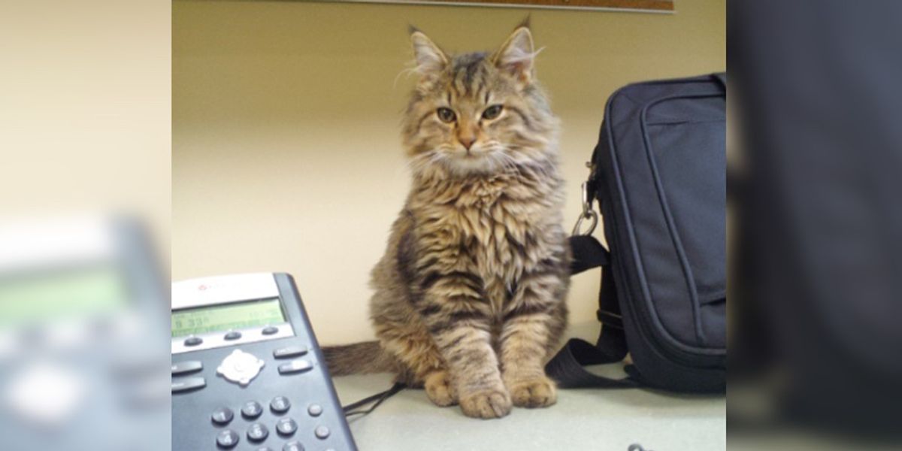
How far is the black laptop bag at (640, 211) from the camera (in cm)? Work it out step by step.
Endpoints: (650, 81), (636, 388)
True span ~ 36.8 cm
Span in pixels = sqrt((650 - 636)**2 + (388 - 81)**2) = 307 px
Focal length ~ 650 px
Depth = focal length * true span / span in pixels = 650 * 36.8 / 307 = 77.9 cm
